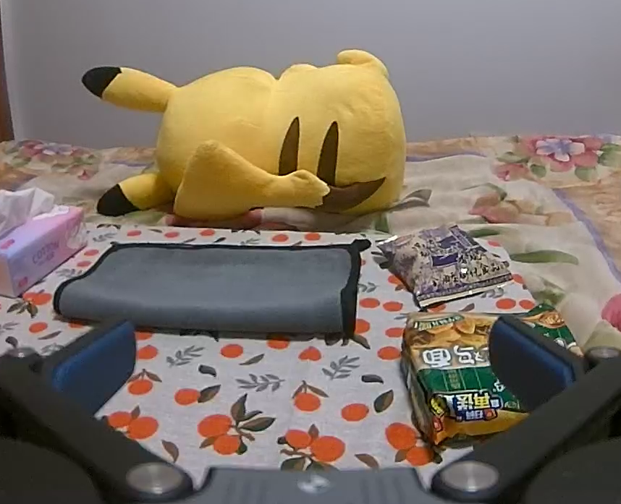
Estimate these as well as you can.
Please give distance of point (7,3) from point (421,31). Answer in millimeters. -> roughly 1653 millimeters
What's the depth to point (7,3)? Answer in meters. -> roughly 1.77 meters
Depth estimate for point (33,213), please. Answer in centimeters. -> roughly 61 centimeters
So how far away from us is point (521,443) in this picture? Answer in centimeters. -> roughly 6 centimeters
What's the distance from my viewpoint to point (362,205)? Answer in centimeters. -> roughly 79 centimeters
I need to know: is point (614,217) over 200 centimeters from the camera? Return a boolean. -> false
